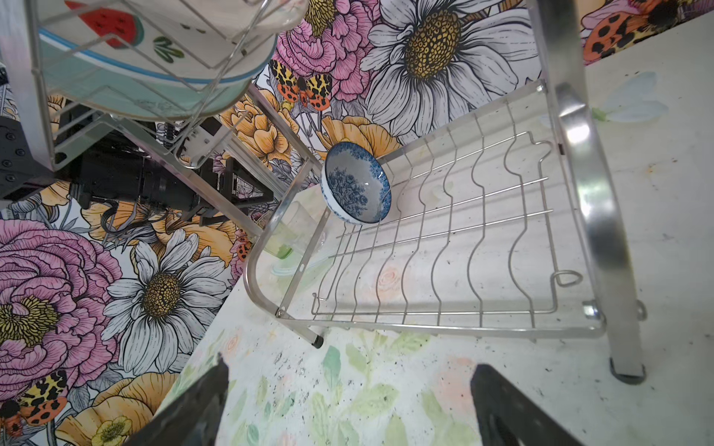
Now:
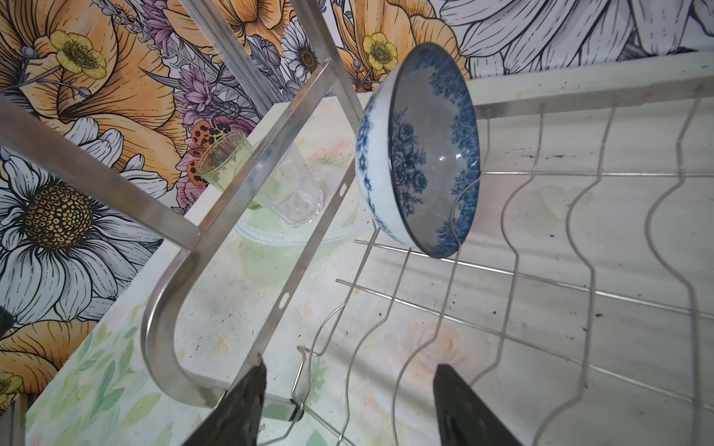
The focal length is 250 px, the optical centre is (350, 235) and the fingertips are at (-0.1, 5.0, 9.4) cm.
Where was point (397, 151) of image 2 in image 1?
[347, 188]
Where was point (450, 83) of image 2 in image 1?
[360, 152]
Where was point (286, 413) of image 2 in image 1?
[311, 338]
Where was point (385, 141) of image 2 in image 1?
[327, 183]
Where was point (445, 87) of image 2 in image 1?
[359, 155]
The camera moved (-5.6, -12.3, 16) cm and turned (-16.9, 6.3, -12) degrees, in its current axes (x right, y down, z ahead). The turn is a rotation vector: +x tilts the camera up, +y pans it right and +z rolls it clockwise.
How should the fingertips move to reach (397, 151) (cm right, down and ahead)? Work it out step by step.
Match in image 1: (347, 188)
Lens distortion: small
Corrected for the turn = (347, 188) rotated by (16.9, -6.3, 12) degrees = (337, 102)
Disparity in x = 337 - 397 = -60 px
Pixels from centre = 337 - 350 = -13 px
Depth = (focal length * move right - pixels from centre * move ahead) / disparity = (250 * (-5.6) - (-13) * 16) / (-60) = (-1400 - (-208)) / (-60) = -1192 / (-60) = 19.9 cm
Right of the camera ≈ 3.8 cm
Down from the camera ≈ -6.3 cm
Offset = (right, down, depth) - fingertips = (3.8, -6.3, 19.9) - (-0.1, 5.0, 9.4) = (3.9, -11.3, 10.5) cm
Between the fingers? no
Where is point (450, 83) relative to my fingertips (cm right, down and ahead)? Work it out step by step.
Match in image 1: (360, 152)
Lens distortion: small
Corrected for the turn = (360, 152) rotated by (16.9, -6.3, 12) degrees = (360, 61)
Disparity in x = 360 - 450 = -90 px
Pixels from centre = 360 - 350 = 10 px
Depth = (focal length * move right - pixels from centre * move ahead) / disparity = (250 * (-5.6) - 10 * 16) / (-90) = (-1400 - 160) / (-90) = -1560 / (-90) = 17.3 cm
Right of the camera ≈ 7.0 cm
Down from the camera ≈ -9.9 cm
Offset = (right, down, depth) - fingertips = (7.0, -9.9, 17.3) - (-0.1, 5.0, 9.4) = (7.1, -14.9, 7.9) cm
Between the fingers? no
